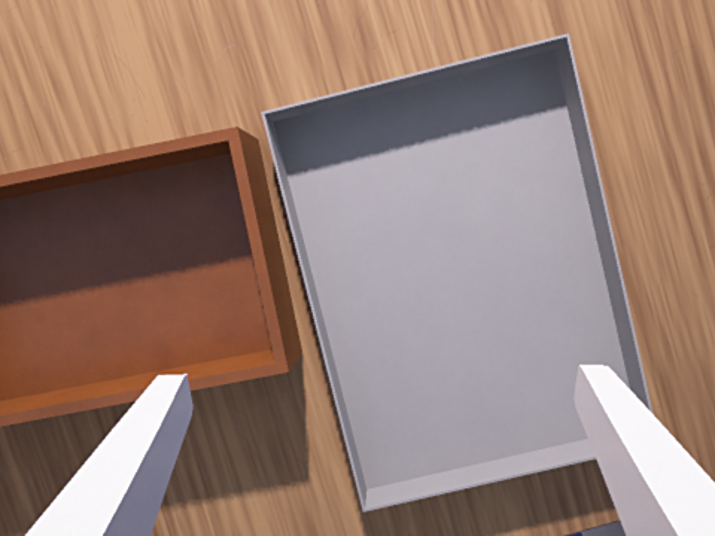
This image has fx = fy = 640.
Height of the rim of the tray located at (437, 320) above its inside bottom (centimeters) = 3.0 cm
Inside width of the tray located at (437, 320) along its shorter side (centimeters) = 19.0 cm
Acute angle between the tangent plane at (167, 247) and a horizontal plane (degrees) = 0°
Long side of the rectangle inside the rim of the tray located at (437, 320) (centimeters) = 25.9 cm
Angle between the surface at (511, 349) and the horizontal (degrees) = 0°
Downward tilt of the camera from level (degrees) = 85°
